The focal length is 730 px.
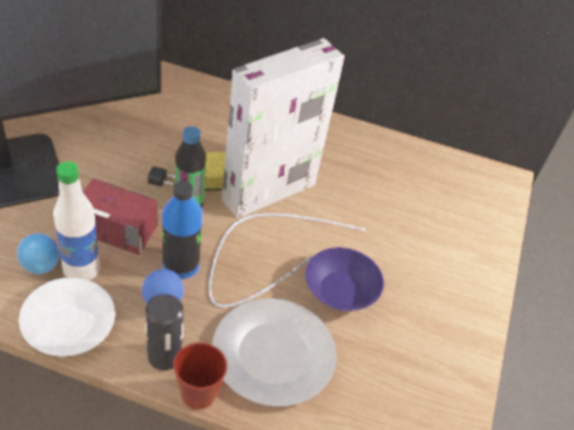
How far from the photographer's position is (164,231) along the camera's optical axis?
114.9cm

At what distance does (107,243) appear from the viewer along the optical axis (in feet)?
4.08

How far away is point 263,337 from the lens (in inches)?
45.50

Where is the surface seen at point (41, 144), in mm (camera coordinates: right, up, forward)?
(-465, 134, 1372)

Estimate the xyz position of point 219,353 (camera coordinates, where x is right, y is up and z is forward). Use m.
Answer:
(-0.097, -0.198, 1.039)

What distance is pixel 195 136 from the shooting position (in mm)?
1203

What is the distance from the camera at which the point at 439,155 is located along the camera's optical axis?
4.941ft

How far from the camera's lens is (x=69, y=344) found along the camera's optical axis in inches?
43.09

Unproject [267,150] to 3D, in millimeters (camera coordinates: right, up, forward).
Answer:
(-34, 108, 1237)

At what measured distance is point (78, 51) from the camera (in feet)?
3.93

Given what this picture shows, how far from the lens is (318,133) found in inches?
50.98

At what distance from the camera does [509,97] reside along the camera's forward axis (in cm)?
140.9
